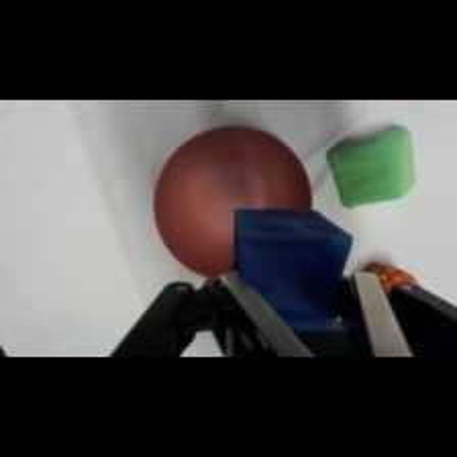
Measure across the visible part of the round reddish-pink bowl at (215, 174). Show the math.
Real span ≈ 16.9 cm
Edge pixels: (164, 239), (287, 145)
Span in pixels = sqrt((287 - 164)^2 + (239 - 145)^2) = 155 px
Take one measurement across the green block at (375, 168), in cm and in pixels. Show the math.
Real span ≈ 7.5 cm
Edge pixels: (366, 138), (385, 198)
Span in pixels = sqrt((385 - 366)^2 + (198 - 138)^2) = 63 px
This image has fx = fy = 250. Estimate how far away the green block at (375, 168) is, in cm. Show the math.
Distance from the camera = focal length * real span / span in pixels = 250 * 7.5 / 63 = 29.8 cm
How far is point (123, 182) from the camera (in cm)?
31.4
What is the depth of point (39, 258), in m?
0.336
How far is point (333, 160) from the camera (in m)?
0.310
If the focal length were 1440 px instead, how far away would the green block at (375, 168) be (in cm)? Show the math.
Distance from the camera = focal length * real span / span in pixels = 1440 * 7.5 / 63 = 171.4 cm
